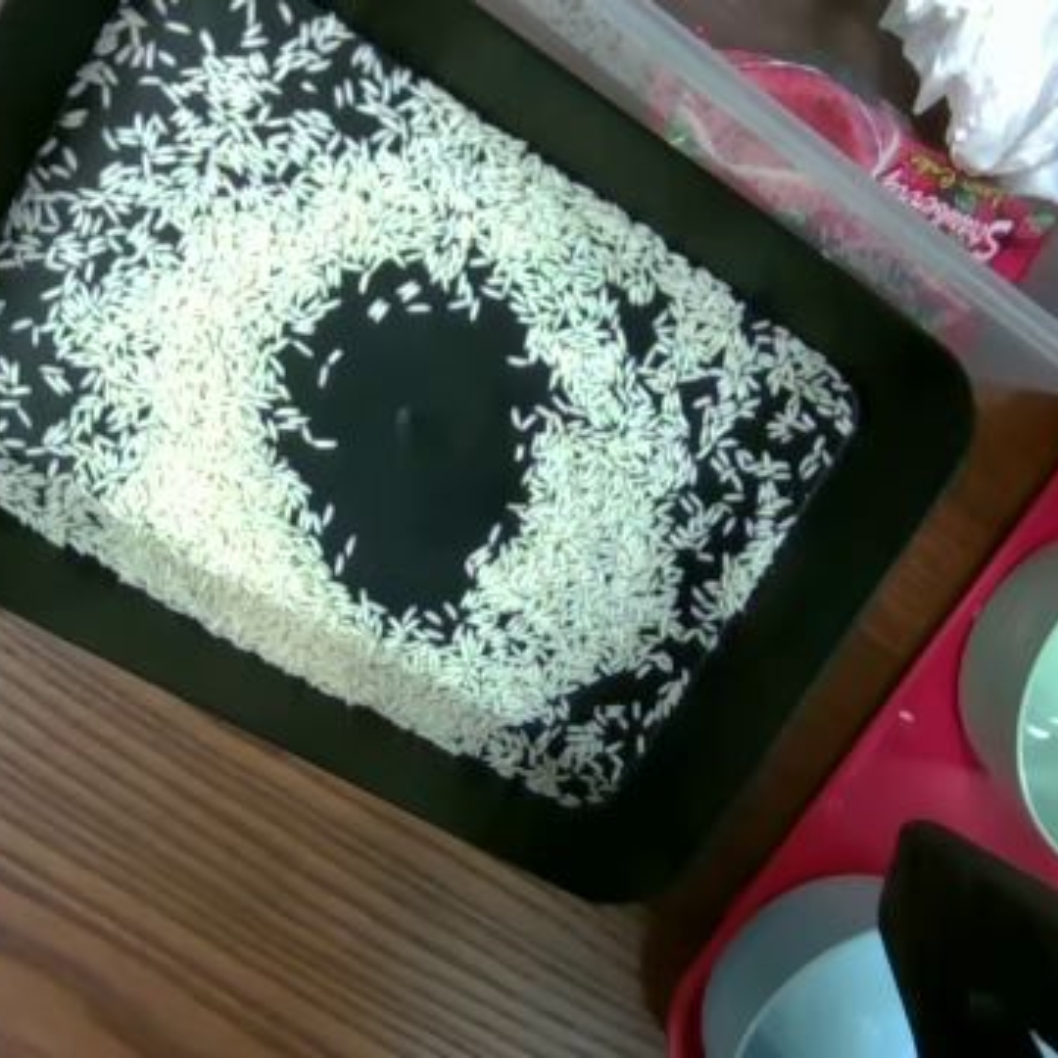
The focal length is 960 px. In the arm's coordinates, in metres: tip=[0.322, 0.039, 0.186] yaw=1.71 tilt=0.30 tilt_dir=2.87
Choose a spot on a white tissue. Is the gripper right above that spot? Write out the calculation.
White tissue: pixel (1000, 54)
Going straight down, the gripper lands at: (348, 527)
Error right in the image: about 0.170 m
Error up in the image: about 0.132 m
Image right, in the arm's axes = (cos(yaw), sin(yaw)) = (cos(1.71), sin(1.71)) = (-0.139, 0.990)
Image up, in the arm's axes = (-sin(yaw), cos(yaw)) = (-0.990, -0.139)
Move = error right * image right + error up * image up = 0.170 * (-0.139, 0.990) + 0.132 * (-0.990, -0.139) = (-0.154, 0.150) m
New position = tip + move = (0.322, 0.039) + (-0.154, 0.150) = (0.168, 0.189) m
Length of the move = sqrt((-0.154)^2 + 0.150^2) = 0.215 m
Lined up (within 0.02 m)? 0.215 >= 0.02, so no
